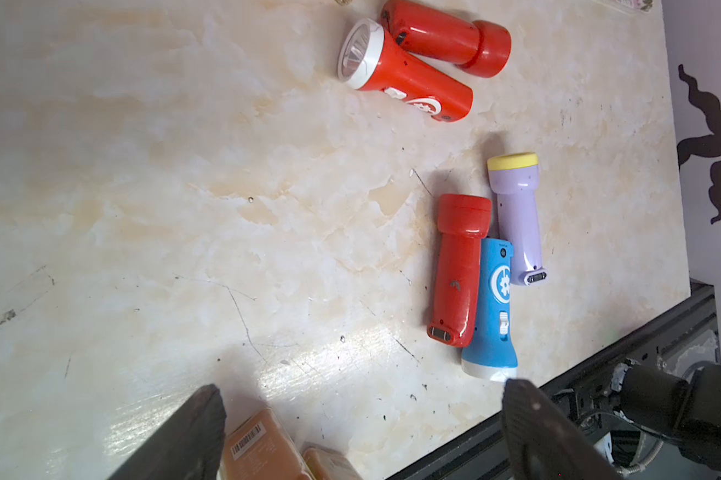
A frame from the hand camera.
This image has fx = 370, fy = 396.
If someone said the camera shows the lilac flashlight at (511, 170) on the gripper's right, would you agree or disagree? agree
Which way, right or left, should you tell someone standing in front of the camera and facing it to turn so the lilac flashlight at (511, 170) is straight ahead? left
